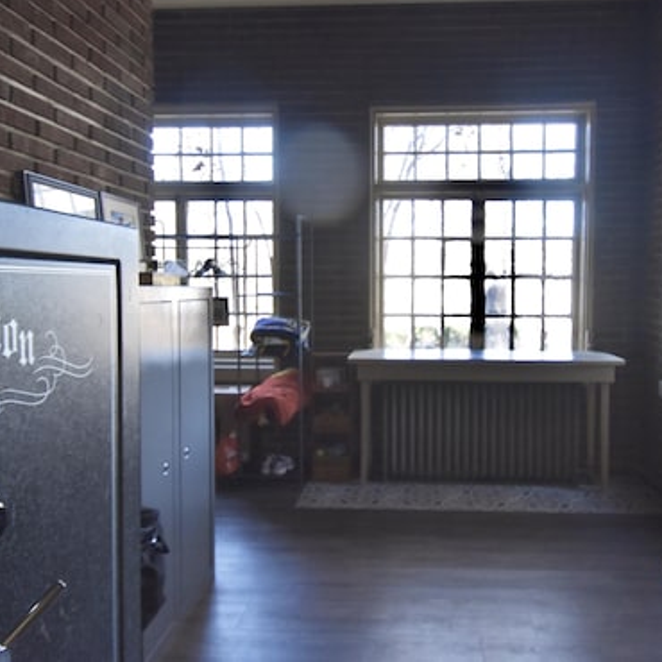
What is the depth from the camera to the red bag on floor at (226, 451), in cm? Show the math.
Edges: (226, 433), (228, 475)
True span across the view ≈ 29.3 cm
Span in the image = √((228 − 226)² + (475 − 433)²) = 42 px
Focal length ≈ 560 px
Depth = focal length × true span ÷ span in the image = 560 × 29.3 ÷ 42 = 390.7 cm
